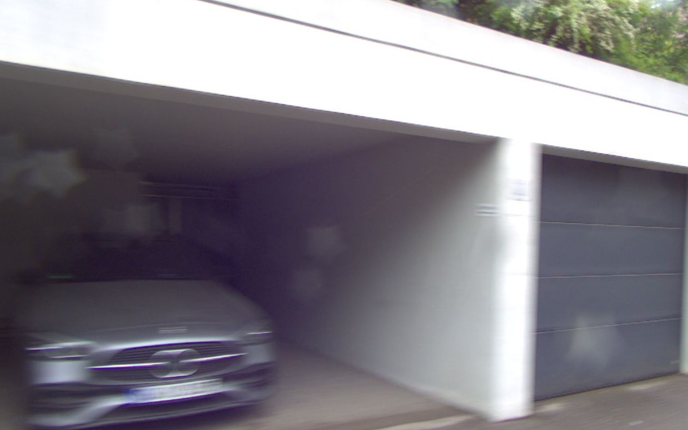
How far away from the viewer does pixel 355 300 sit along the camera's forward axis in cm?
613

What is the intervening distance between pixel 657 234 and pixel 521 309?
2769mm

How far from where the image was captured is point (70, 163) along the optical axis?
25.6 ft

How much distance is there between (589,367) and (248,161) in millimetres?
4930

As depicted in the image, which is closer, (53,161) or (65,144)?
(65,144)

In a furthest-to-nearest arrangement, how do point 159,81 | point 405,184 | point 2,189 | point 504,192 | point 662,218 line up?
point 2,189
point 662,218
point 405,184
point 504,192
point 159,81

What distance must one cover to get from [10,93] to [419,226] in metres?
3.59

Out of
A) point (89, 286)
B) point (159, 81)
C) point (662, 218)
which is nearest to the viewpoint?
point (159, 81)

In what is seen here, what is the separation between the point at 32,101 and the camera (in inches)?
175

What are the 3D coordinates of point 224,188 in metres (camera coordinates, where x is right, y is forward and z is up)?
(-2.27, 10.34, 0.49)

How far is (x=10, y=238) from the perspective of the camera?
7.38 m

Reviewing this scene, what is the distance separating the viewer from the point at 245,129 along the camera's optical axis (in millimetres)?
5448

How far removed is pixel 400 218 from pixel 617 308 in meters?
2.52

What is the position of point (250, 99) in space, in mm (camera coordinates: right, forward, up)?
(-585, 3477, 691)

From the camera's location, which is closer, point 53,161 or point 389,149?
point 389,149

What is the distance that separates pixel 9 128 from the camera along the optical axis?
5.50 meters

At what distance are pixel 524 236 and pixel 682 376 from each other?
305cm

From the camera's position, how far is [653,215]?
6193 mm

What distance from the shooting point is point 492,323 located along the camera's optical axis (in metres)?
4.43

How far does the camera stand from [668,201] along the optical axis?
20.9ft

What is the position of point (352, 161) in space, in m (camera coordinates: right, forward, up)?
(0.09, 6.27, 0.58)

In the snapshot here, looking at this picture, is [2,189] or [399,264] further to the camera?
[2,189]

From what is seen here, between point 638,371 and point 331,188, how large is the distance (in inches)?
156
